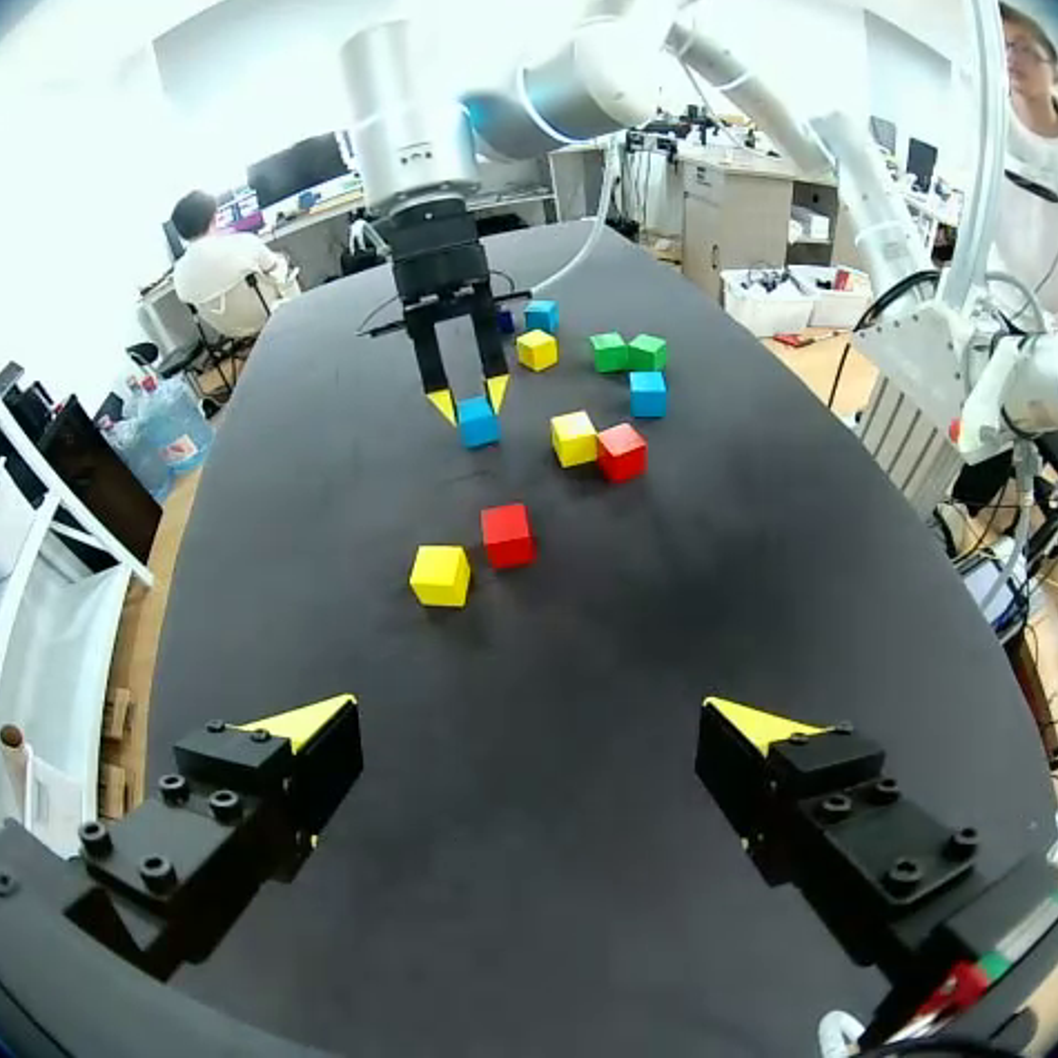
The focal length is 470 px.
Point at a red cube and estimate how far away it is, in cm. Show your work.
Pixel: (508, 535)
Edge pixels: (501, 506), (513, 567)
Apparent size = √((513 − 501)² + (567 − 506)²) = 62 px
Actual size ≈ 4.3 cm
Depth = focal length × actual size / apparent size = 470 × 4.3 / 62 = 32.6 cm
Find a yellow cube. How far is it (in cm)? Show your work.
Pixel: (444, 569)
Edge pixels: (410, 576), (468, 576)
Apparent size = 468 − 410 = 58 px
Actual size ≈ 3.8 cm
Depth = focal length × actual size / apparent size = 470 × 3.8 / 58 = 30.8 cm
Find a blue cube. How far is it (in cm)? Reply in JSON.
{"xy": [647, 384], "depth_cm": 39.2}
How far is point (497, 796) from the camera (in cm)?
23.6
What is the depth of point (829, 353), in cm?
168.0
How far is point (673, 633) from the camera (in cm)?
28.3
